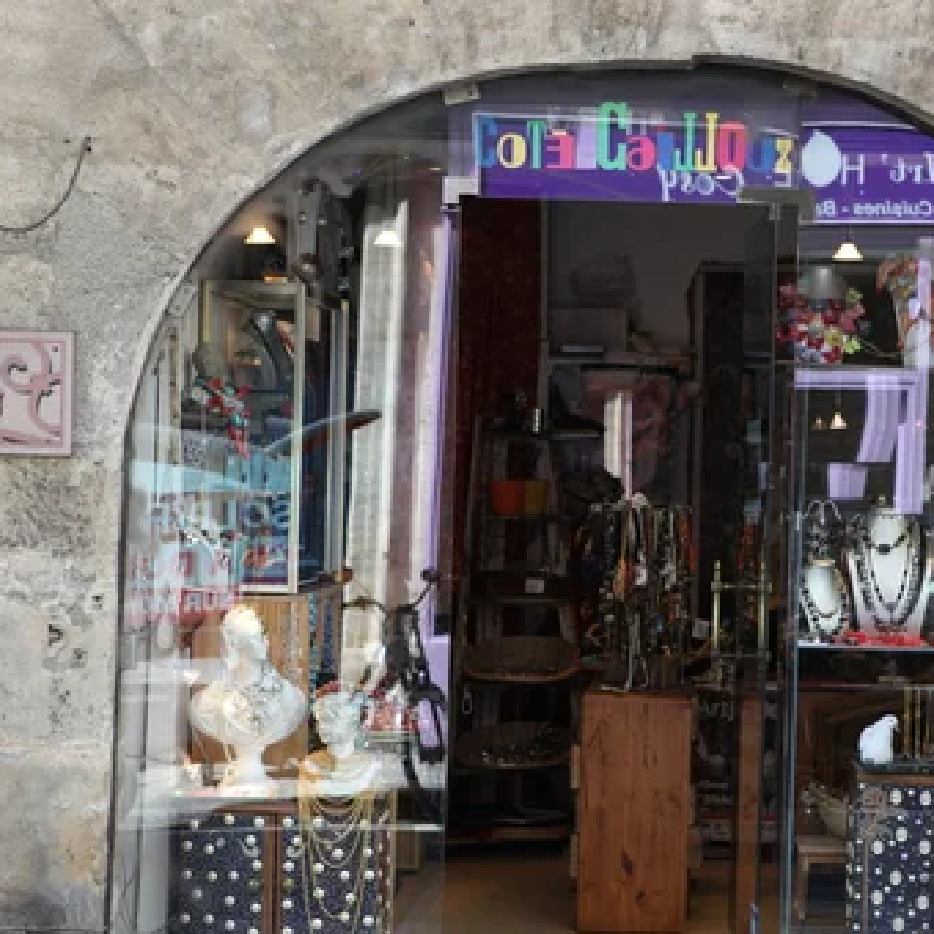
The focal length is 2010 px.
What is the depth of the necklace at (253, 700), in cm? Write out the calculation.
Edges: (273, 666), (273, 743)
Actual span ≈ 24.1 cm
Apparent span = 743 - 666 = 77 px
Distance = focal length × actual span / apparent span = 2010 × 24.1 / 77 = 629.1 cm
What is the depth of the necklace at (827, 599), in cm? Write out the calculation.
Edges: (819, 559), (827, 640)
Actual span ≈ 25.9 cm
Apparent span = √((827 - 819)² + (640 - 559)²) = 81 px
Distance = focal length × actual span / apparent span = 2010 × 25.9 / 81 = 642.7 cm
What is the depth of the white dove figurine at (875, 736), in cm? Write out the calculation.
Edges: (884, 714), (884, 765)
Actual span ≈ 16.0 cm
Apparent span = 765 - 714 = 51 px
Distance = focal length × actual span / apparent span = 2010 × 16.0 / 51 = 630.6 cm
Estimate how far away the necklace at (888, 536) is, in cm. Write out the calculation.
Edges: (865, 531), (917, 531)
Actual span ≈ 16.7 cm
Apparent span = 917 - 865 = 52 px
Distance = focal length × actual span / apparent span = 2010 × 16.7 / 52 = 645.5 cm
